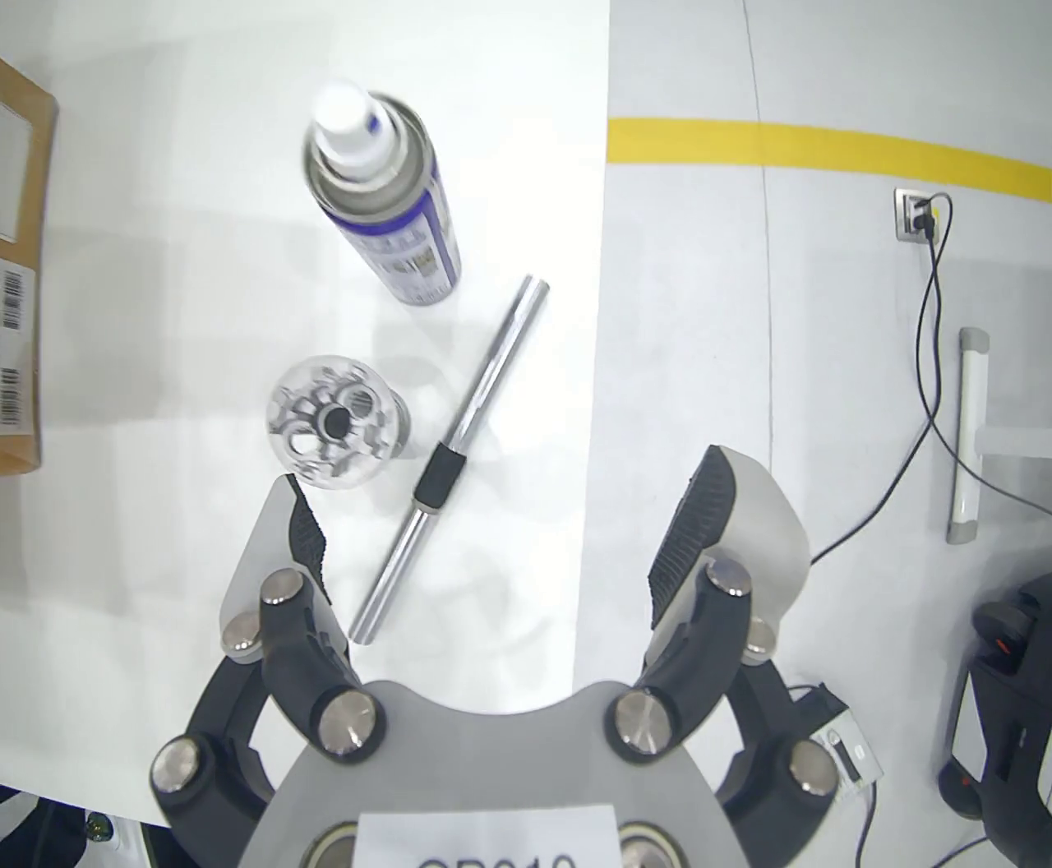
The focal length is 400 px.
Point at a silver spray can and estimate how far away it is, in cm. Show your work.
Location: (385, 205)
Edge pixels: (322, 209), (439, 179)
Span in pixels = sqrt((439 - 322)^2 + (209 - 179)^2) = 121 px
Real span: about 4.0 cm
Distance from the camera = focal length * real span / span in pixels = 400 * 4.0 / 121 = 13.2 cm
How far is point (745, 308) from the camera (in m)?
0.77
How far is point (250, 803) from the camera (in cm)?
6.2
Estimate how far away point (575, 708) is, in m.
0.06
